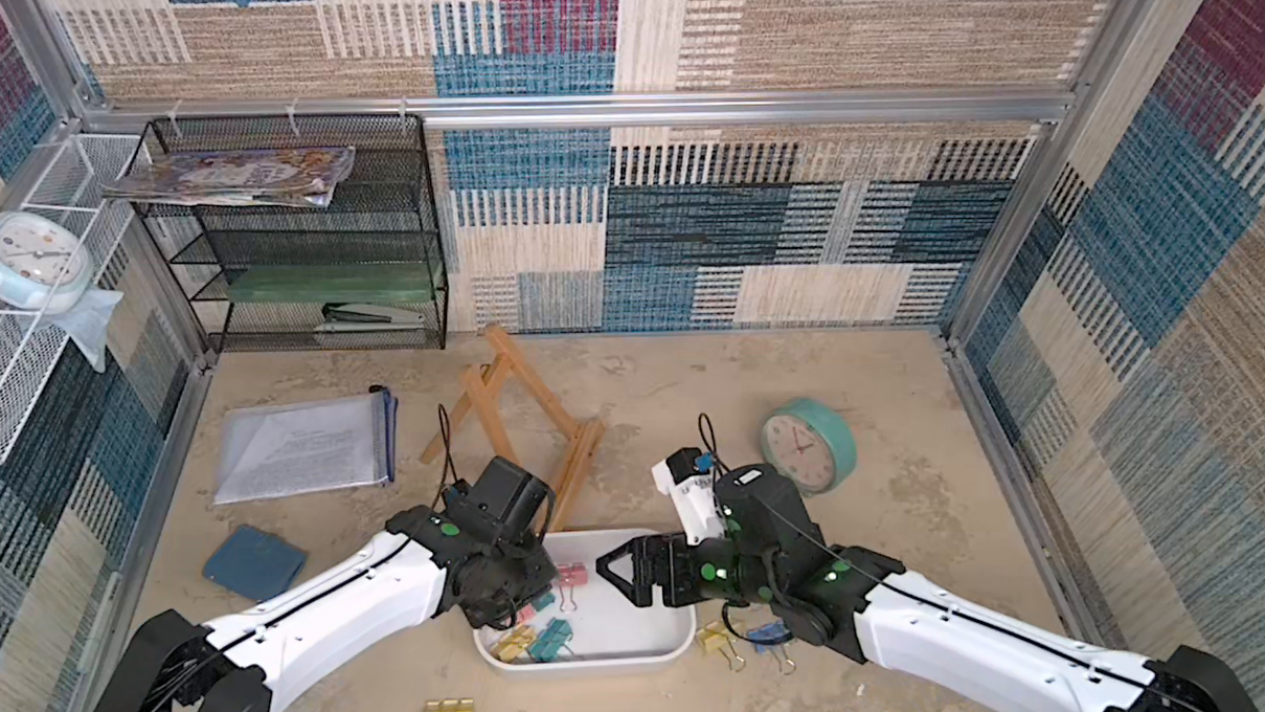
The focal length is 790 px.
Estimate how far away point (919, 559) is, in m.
0.990
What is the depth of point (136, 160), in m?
0.897
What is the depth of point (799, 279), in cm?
119.4
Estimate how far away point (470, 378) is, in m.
0.867
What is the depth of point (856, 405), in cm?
113.3
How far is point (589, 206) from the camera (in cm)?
109.4
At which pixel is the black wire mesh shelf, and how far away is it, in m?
(365, 267), 1.150 m
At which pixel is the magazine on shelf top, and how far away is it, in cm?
(222, 176), 89.1 cm
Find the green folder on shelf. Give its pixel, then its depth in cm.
(376, 284), 102.4 cm
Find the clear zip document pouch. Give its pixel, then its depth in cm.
(347, 441), 108.9 cm
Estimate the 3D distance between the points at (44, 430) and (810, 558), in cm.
82.7
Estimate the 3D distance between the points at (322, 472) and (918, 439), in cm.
81.9
